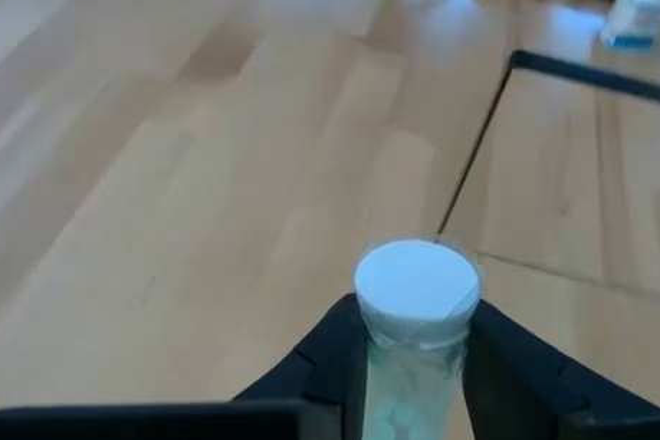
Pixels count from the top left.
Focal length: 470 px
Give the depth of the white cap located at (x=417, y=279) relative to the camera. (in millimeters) ~96 millimeters
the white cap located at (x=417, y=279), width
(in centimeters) ~2.4 centimeters
